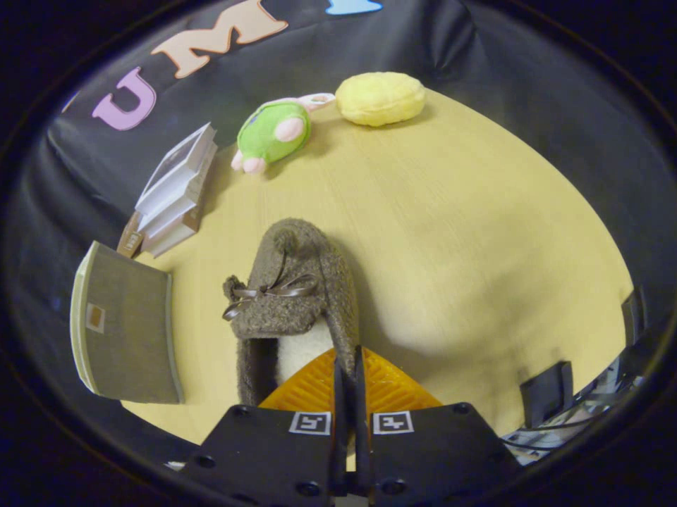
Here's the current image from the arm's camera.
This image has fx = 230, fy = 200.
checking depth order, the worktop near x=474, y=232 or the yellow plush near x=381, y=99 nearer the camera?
the worktop
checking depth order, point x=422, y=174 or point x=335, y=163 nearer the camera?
point x=422, y=174
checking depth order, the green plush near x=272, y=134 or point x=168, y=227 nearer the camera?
the green plush near x=272, y=134
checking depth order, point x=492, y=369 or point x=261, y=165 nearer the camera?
point x=492, y=369
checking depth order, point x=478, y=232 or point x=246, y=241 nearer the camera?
point x=478, y=232
